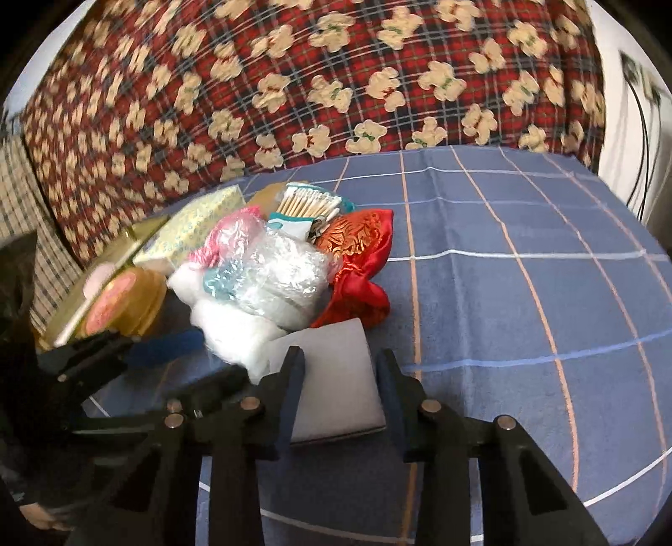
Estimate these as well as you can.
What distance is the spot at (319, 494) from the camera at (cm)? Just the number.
9.4
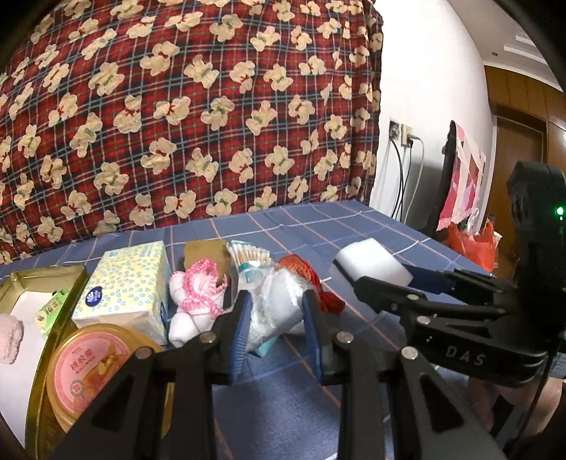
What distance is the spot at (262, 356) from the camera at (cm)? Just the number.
17.5
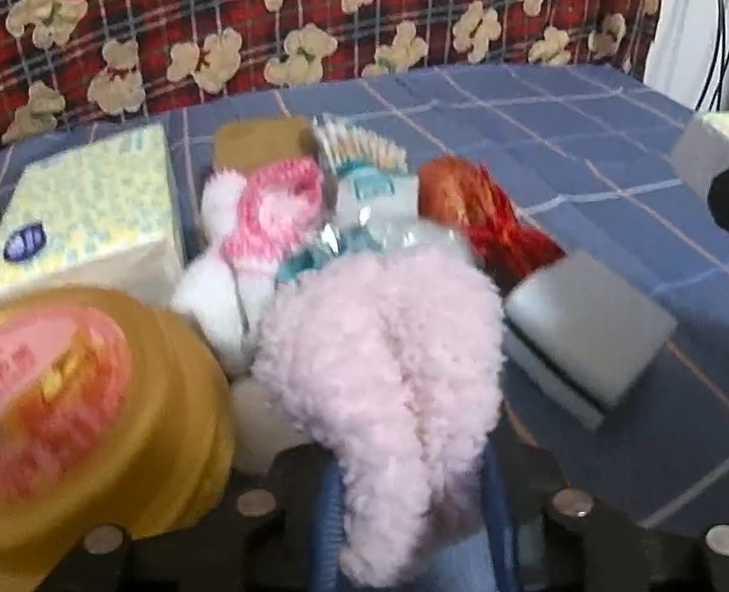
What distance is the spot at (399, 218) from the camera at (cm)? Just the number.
20.8
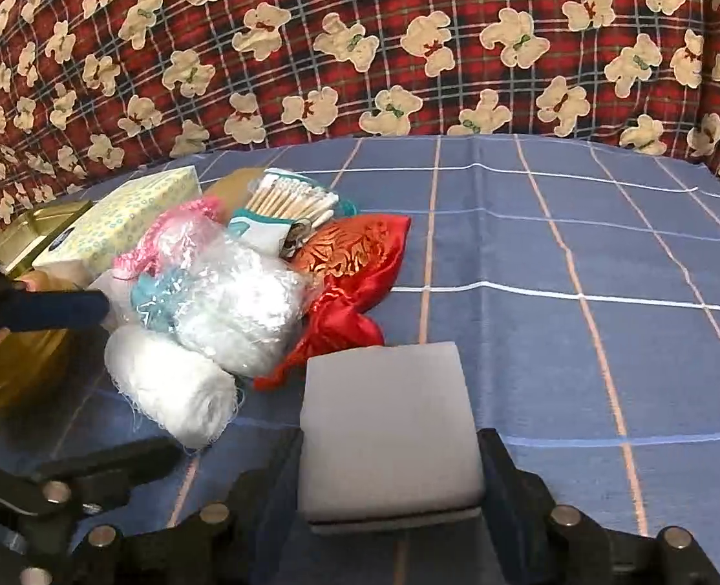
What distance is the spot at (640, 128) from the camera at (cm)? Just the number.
36.7
